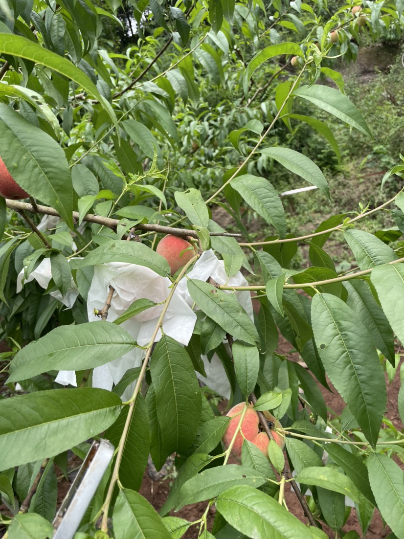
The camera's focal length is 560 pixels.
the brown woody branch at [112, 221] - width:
11 mm
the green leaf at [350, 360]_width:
49 mm
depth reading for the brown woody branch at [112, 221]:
763 mm
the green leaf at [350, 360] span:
146 mm
